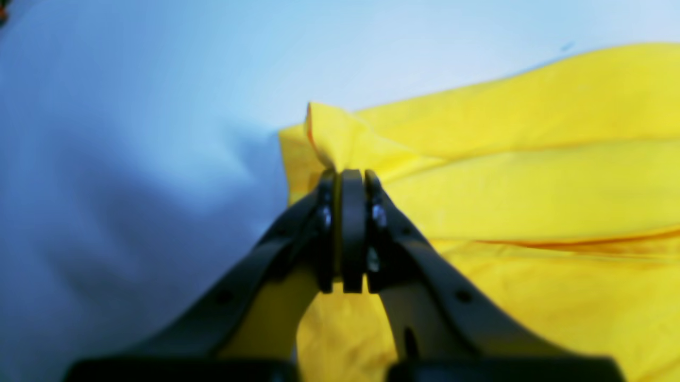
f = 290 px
> What distance separates the T-shirt located at (532,181) from the camera?
Options: 17.2 cm | 34.4 cm | 12.1 cm | 24.3 cm
17.2 cm
> Please tell me the depth of pixel (159,78) as seen from the camera.
Options: 22.3 cm | 32.8 cm
22.3 cm
> the camera and pixel (18,122) more than 10 cm apart?
Options: No | Yes
Yes
> How much distance separates the camera from pixel (216,46)?
Options: 9.1 cm | 33.9 cm | 14.1 cm | 21.9 cm
21.9 cm
> Can you see whether pixel (137,52) or pixel (431,185) is farther from the camera?
Options: pixel (137,52) | pixel (431,185)
pixel (137,52)
> I want to know how far pixel (290,242) is from the camera.
Options: 16.0 cm | 11.4 cm | 8.1 cm
8.1 cm
> Tell me the distance between pixel (216,46) and the T-shirt located at (532,181).
Options: 103.3 cm | 49.7 cm | 23.9 cm | 11.5 cm
23.9 cm
